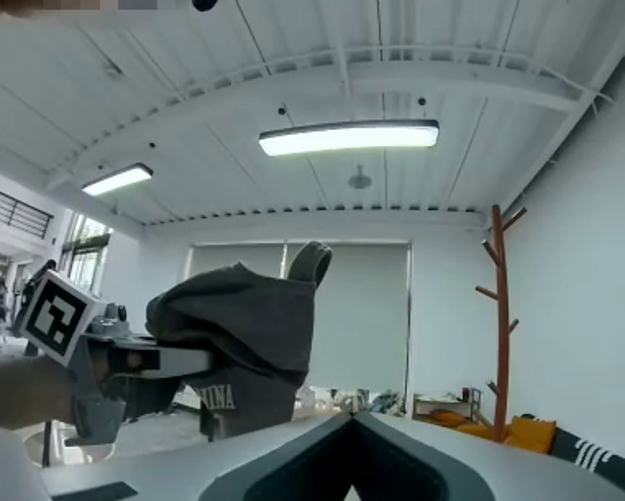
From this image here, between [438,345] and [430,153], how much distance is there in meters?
2.026

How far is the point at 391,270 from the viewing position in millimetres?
3014

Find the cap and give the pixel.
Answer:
(240, 326)

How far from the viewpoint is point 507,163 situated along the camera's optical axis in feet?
6.052

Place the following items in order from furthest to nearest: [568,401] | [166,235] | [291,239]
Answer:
[166,235] > [291,239] > [568,401]

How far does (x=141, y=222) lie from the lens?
13.824ft

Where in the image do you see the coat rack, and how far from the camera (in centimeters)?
[502,309], 56.5 centimeters

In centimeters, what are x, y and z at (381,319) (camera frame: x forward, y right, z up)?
(283.7, 82.5, -83.3)

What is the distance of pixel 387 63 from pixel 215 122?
1.428 metres

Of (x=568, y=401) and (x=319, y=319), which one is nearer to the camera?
(x=568, y=401)

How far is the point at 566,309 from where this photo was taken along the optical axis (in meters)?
1.180

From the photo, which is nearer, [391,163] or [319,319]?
[391,163]

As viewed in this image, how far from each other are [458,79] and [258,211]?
9.343 ft

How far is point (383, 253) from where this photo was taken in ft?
10.235

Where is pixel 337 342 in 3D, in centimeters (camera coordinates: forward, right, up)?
(290.2, 28.2, -112.8)

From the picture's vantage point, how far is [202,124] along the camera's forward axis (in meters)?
2.044

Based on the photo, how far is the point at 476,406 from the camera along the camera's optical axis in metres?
1.842

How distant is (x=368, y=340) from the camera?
9.165 ft

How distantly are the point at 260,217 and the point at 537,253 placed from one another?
10.985ft
